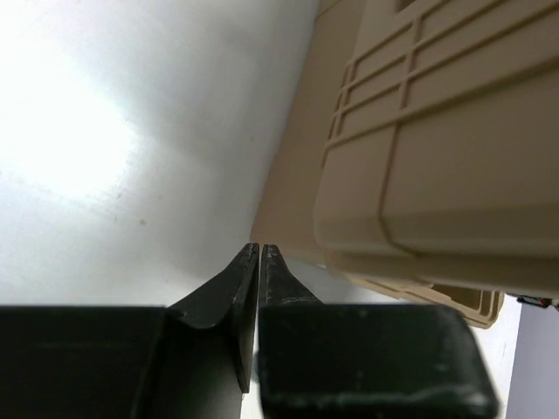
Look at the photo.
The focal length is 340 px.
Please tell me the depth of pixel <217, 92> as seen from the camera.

About 370 millimeters from the camera.

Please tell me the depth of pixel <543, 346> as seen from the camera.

About 762 millimeters from the camera.

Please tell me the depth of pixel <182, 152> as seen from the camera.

About 346 millimeters from the camera.

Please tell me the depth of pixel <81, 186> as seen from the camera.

About 295 millimeters from the camera.

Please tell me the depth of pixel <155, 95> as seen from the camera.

About 333 millimeters from the camera.

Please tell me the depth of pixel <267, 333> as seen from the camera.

About 33 millimeters from the camera.

